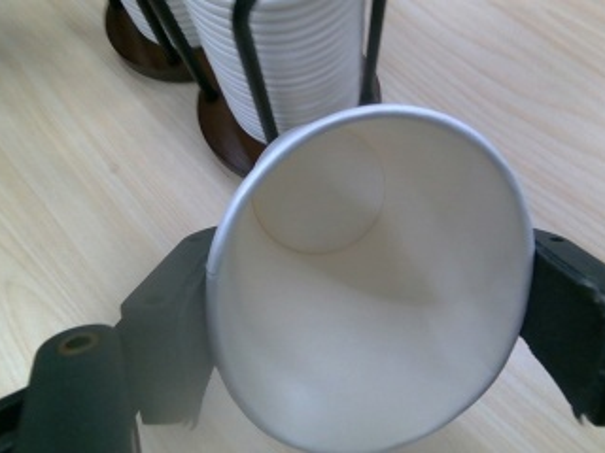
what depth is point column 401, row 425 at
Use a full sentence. Seen from the camera, point column 401, row 425 lies at a depth of 8.7 centimeters.
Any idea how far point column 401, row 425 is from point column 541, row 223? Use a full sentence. Point column 401, row 425 and point column 541, row 223 are 17.1 centimeters apart.
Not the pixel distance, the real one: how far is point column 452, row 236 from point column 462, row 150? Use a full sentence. Point column 462, row 150 lies at a distance from point column 452, row 236 of about 2.8 centimeters.
